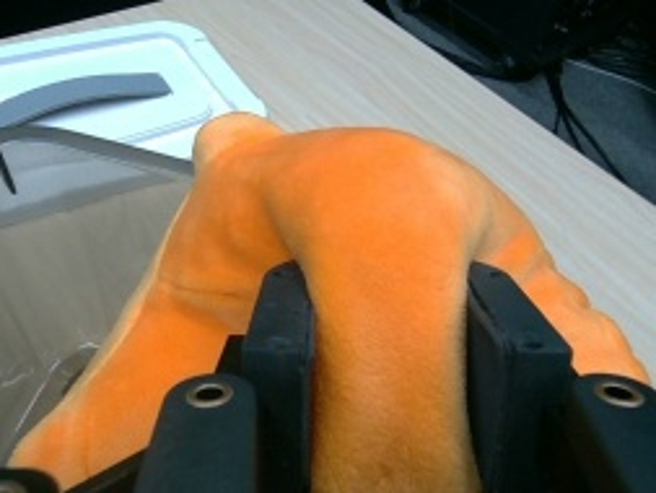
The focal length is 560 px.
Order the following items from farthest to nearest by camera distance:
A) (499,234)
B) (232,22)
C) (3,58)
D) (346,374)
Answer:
1. (232,22)
2. (3,58)
3. (499,234)
4. (346,374)

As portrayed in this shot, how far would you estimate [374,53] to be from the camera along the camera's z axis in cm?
53.6

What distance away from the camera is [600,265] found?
0.405 meters

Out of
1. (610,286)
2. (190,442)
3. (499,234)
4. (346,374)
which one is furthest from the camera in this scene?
(610,286)

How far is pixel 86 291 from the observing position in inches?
12.67

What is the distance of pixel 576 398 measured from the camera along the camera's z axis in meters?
0.067

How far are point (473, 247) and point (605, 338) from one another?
0.034 meters

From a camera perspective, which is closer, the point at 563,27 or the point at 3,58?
the point at 3,58

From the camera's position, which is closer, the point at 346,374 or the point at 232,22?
the point at 346,374

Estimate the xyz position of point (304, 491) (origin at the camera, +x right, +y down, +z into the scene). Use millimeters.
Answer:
(-3, 34, 78)

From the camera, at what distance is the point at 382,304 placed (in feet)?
0.284

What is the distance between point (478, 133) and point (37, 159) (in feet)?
1.162

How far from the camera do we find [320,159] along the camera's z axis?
10.9 cm

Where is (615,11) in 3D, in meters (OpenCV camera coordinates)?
(0.972, -0.791, 1.911)

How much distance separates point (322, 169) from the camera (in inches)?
4.13

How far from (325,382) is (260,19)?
20.35 inches

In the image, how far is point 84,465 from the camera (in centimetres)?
8.9

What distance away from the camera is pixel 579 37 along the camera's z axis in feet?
5.836

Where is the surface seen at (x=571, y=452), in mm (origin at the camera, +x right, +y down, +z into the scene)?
(30, 25, 68)

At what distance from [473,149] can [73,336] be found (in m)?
0.331

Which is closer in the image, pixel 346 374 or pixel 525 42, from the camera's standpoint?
pixel 346 374

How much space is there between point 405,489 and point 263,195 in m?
0.064

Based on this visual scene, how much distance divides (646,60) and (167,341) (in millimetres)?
2294
